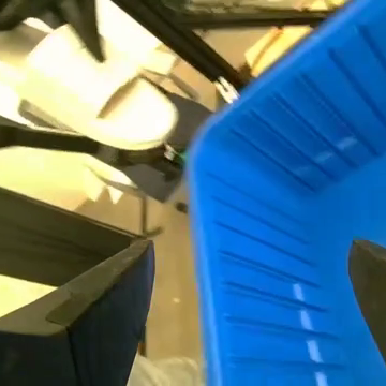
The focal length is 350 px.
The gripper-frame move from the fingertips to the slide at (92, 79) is 4.8 inches left, 1.7 inches up and 8.6 inches forward.
